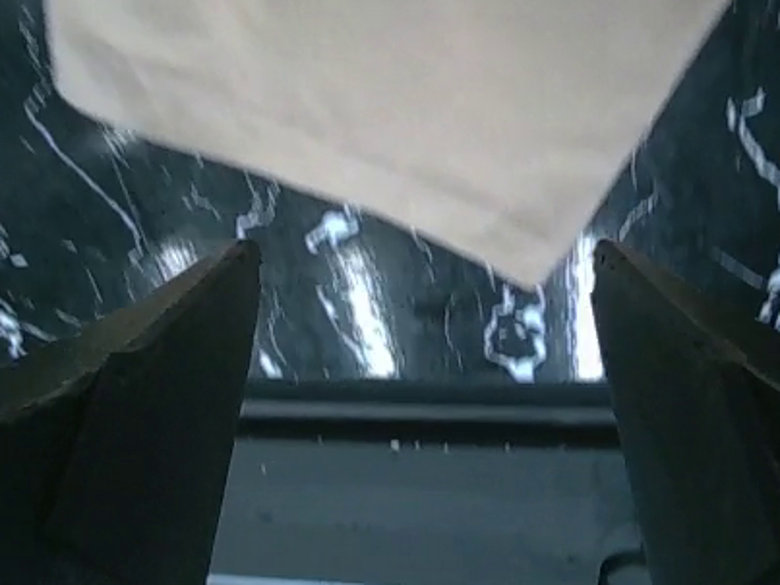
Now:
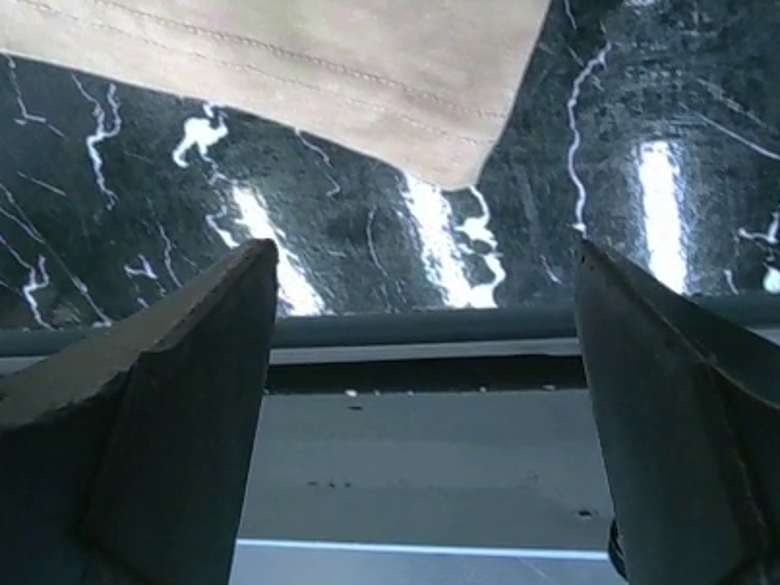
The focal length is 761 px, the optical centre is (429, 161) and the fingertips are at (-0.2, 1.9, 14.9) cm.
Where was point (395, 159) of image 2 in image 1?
[486, 260]
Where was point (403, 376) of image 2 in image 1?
[443, 433]
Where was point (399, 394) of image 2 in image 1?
[436, 446]
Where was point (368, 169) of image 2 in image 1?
[461, 268]
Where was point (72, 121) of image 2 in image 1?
[231, 206]
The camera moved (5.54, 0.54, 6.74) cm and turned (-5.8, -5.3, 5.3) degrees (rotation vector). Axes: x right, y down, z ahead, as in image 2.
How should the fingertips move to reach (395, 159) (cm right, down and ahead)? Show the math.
In image 1: (486, 260)
Lens distortion: small
With the camera's turn undone = (486, 260) rotated by (5.8, 5.3, -5.3) degrees = (562, 174)
Shift in x = 562 - 395 = 167 px
Pixels from centre = 562 - 429 = 133 px
Depth = (focal length × move right - pixels from centre × move ahead) / shift = (761 × 5.54 - 133 × 6.74) / 167 = (4215.94 - 896.42) / 167 = 3319.52 / 167 = 19.9 cm
Right of the camera = (x - centre x) × depth / focal length = (395 - 429) × 19.9 / 761 = -0.9 cm
Down from the camera = (y - centre y) × depth / focal length = (159 - 161) × 19.9 / 761 = -0.1 cm
Offset = (right, down, depth) - fingertips = (-0.9, -0.1, 19.9) - (-0.2, 1.9, 14.9) = (-0.7, -2.0, 5.0) cm
Between the fingers? no
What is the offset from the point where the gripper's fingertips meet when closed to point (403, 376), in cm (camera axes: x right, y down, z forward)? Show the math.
In image 1: (443, 433)
Lens distortion: small
With the camera's turn undone = (443, 433) rotated by (5.8, 5.3, -5.3) degrees = (533, 345)
Shift in x = 533 - 403 = 130 px
Pixels from centre = 533 - 429 = 104 px
Depth = (focal length × move right - pixels from centre × move ahead) / shift = (761 × 5.54 - 104 × 6.74) / 130 = (4215.94 - 700.96) / 130 = 3514.98 / 130 = 27.0 cm
Right of the camera = (x - centre x) × depth / focal length = (403 - 429) × 27.0 / 761 = -0.9 cm
Down from the camera = (y - centre y) × depth / focal length = (376 - 161) × 27.0 / 761 = 7.6 cm
Offset = (right, down, depth) - fingertips = (-0.9, 7.6, 27.0) - (-0.2, 1.9, 14.9) = (-0.7, 5.7, 12.1) cm
Between the fingers? no
